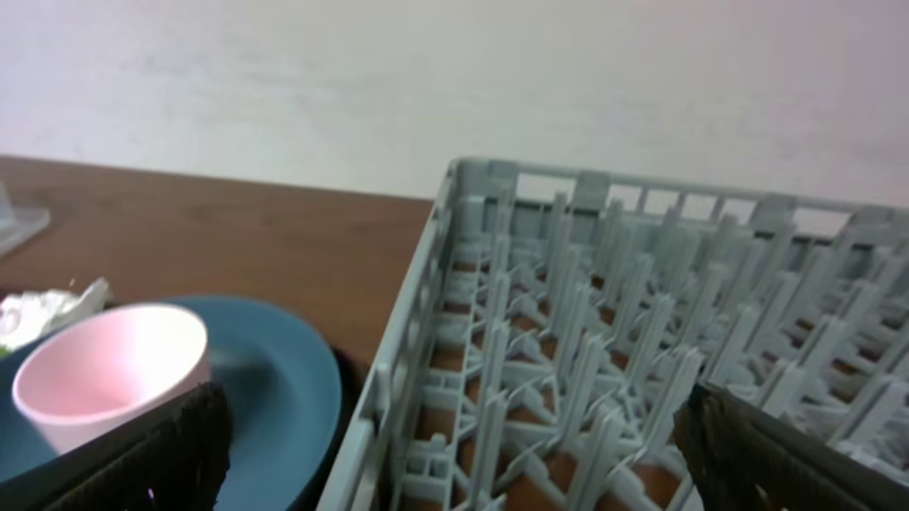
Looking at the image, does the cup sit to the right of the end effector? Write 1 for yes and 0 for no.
0
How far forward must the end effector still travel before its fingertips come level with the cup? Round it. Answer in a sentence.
It's 5 inches.
